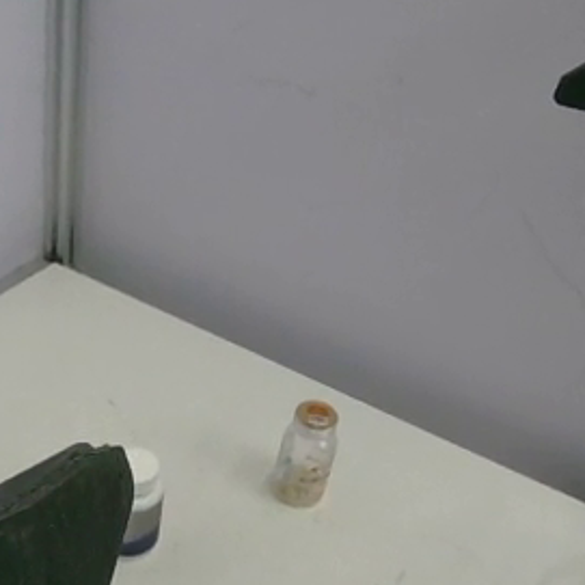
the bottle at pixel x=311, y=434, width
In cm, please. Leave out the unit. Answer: 4.9
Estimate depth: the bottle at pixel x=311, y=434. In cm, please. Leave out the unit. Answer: 74.7
